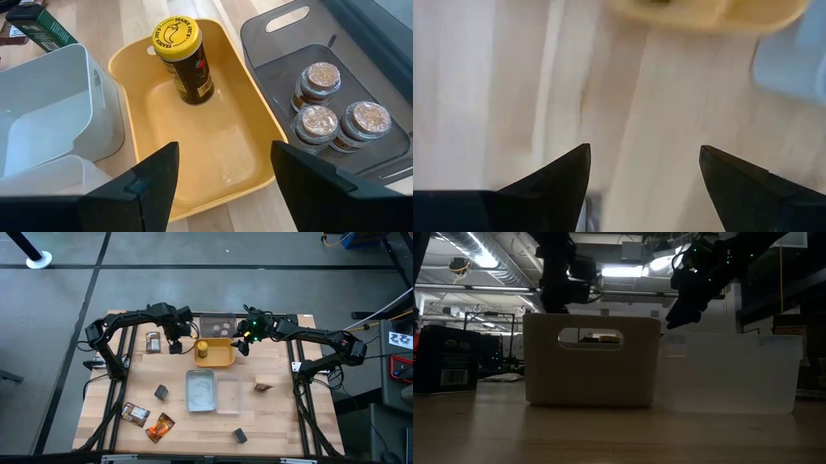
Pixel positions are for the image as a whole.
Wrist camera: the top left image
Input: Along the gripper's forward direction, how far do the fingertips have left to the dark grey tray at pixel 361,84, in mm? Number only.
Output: 168
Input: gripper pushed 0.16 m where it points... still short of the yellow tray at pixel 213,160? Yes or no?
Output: no
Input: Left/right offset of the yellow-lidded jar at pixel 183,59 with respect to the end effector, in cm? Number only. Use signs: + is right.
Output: -3.4
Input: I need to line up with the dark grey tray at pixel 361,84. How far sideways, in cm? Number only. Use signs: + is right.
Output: 18.9
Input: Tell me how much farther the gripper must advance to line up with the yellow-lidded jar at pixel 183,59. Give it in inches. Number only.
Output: 4.6
